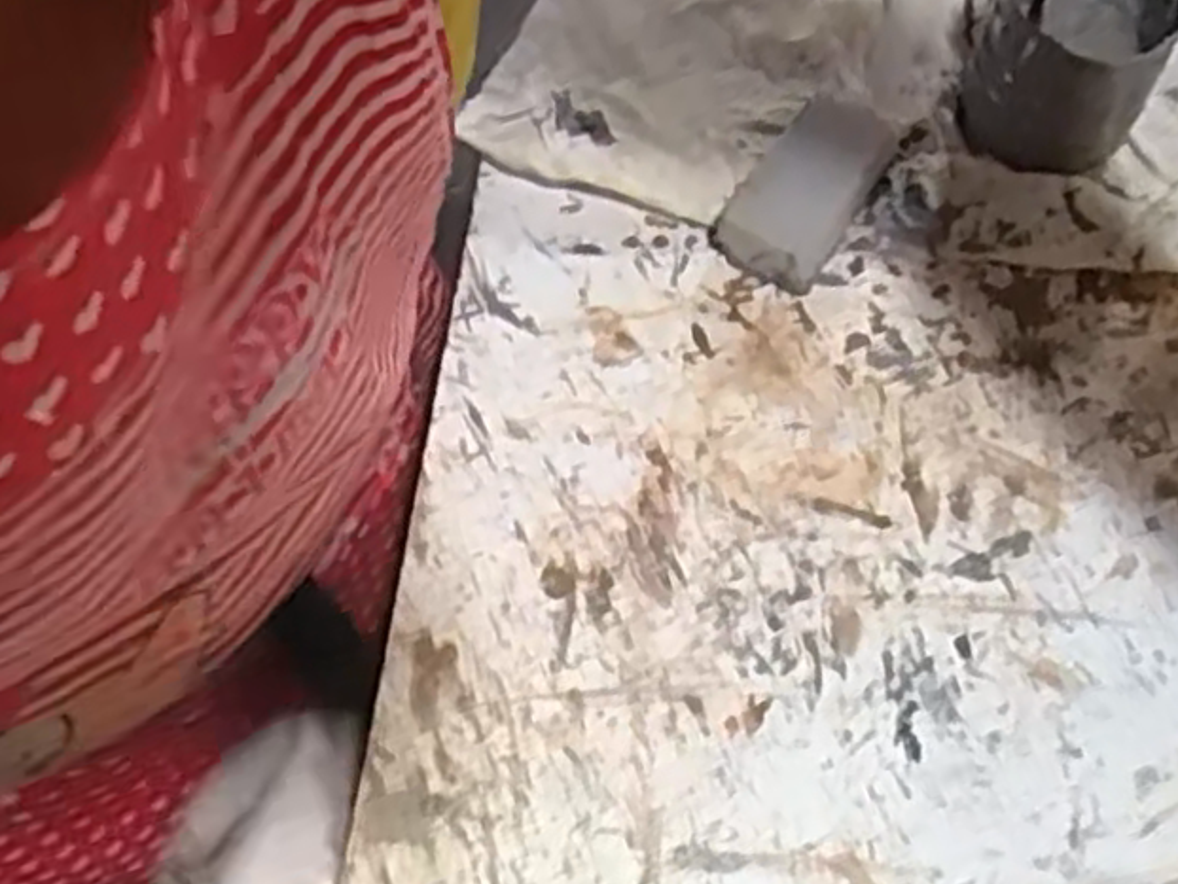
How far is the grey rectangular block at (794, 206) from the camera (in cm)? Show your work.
Edges: (861, 106), (750, 274)
Actual span ~ 6.9 cm
Span in the image = sqrt((861 - 750)**2 + (274 - 106)**2) = 201 px
Focal length ~ 1270 px
Depth = focal length * actual span / span in the image = 1270 * 6.9 / 201 = 43.6 cm
